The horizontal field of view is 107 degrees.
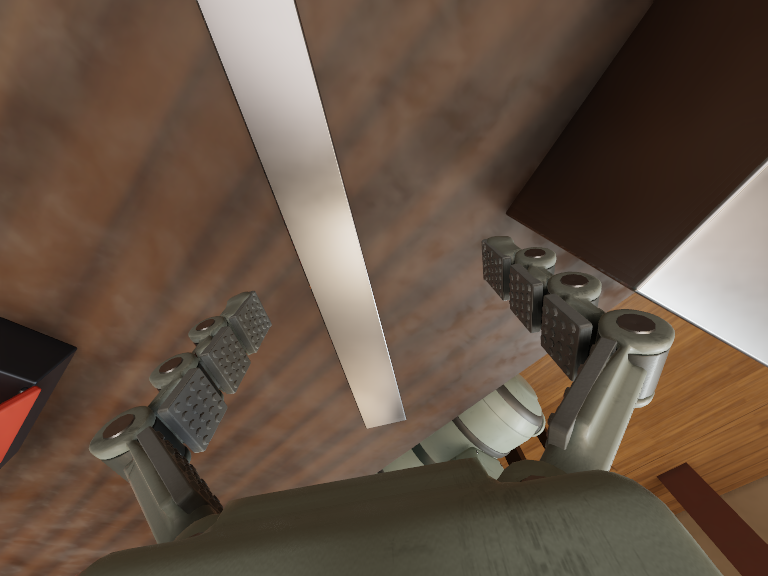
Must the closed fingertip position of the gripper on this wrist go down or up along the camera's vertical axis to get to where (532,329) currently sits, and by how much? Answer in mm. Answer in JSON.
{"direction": "down", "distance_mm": 18}

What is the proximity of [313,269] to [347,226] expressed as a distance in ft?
0.148

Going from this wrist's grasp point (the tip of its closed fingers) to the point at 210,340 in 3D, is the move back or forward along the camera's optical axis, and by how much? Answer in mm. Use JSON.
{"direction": "back", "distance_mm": 36}

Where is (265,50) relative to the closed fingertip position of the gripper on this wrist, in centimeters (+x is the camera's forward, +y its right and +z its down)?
(1.0, -5.9, -13.0)

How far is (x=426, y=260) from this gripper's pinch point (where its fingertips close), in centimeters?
10.2

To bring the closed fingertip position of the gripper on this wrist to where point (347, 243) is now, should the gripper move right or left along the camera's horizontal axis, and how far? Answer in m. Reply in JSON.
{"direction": "left", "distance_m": 0.021}

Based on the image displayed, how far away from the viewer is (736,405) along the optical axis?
2040mm

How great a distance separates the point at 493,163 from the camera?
0.677 ft

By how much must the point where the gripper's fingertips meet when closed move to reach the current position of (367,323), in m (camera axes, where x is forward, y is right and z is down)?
(0.113, -0.008, 0.035)

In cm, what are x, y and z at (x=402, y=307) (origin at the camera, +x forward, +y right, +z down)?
(26.2, 1.7, 1.8)

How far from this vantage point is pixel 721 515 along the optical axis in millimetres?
2141

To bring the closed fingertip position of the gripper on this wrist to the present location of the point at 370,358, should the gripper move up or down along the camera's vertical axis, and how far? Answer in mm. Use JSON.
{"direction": "down", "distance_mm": 72}

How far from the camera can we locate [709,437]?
223.8cm

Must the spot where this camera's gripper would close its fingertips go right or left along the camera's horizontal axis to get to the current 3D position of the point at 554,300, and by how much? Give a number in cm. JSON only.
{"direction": "right", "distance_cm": 6.0}

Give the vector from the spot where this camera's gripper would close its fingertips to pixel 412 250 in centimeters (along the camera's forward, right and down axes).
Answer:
(8.4, 3.0, -2.8)

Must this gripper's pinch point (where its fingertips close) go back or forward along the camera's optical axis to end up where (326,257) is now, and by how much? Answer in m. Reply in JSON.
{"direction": "forward", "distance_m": 0.076}

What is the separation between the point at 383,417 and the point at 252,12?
35.5 centimetres

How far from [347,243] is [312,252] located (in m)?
0.028

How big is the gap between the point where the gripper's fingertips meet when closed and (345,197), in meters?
0.086

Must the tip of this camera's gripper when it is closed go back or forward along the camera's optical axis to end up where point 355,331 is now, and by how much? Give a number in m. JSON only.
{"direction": "forward", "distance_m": 0.116}
